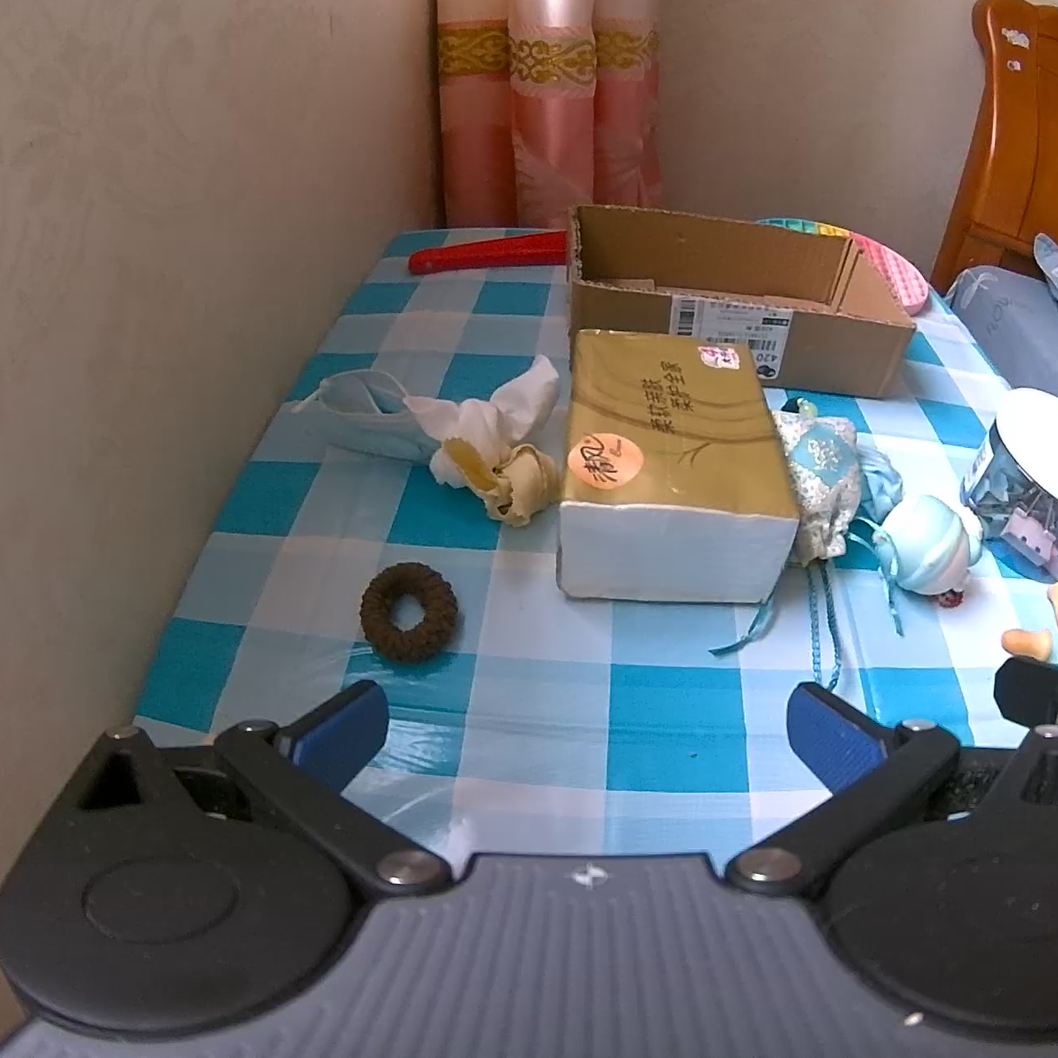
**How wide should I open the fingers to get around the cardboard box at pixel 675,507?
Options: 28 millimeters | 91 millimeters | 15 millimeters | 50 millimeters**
91 millimeters

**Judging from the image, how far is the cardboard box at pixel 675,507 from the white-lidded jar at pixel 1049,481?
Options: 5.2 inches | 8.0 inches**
8.0 inches

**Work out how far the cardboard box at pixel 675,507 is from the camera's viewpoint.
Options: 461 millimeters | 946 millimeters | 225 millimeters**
225 millimeters

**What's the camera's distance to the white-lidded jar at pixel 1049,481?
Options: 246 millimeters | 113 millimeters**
246 millimeters

